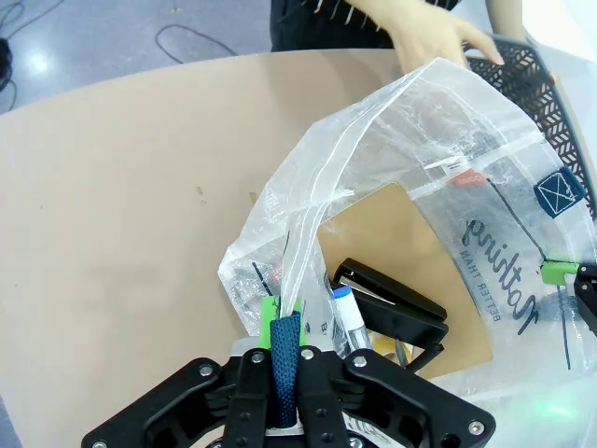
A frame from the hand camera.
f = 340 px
How far from the camera would you say the spot at 215,211 is in cm? Answer in a sentence. Answer: The spot at 215,211 has a depth from the camera of 36.1cm.
Estimate the camera's range to the spot at 499,153. Measure in cm. Answer in a sentence. Answer: The depth at the spot at 499,153 is 15.5cm.
In three-dimensional space, how far apart are the spot at 509,351 and the spot at 32,322 in cm? Answer in a sentence. Answer: A straight line from the spot at 509,351 to the spot at 32,322 would be 46.7cm long.
Find the distance between the spot at 367,275 and the spot at 499,153. Measure in cm. Answer in a sentence. Answer: Taking depth into account, the spot at 367,275 and the spot at 499,153 are 11.5cm apart.
checking depth order, the spot at 367,275 or the spot at 32,322 nearer the camera? Answer in a sentence. Answer: Between the spot at 367,275 and the spot at 32,322, the one more in the foreground is the spot at 367,275.
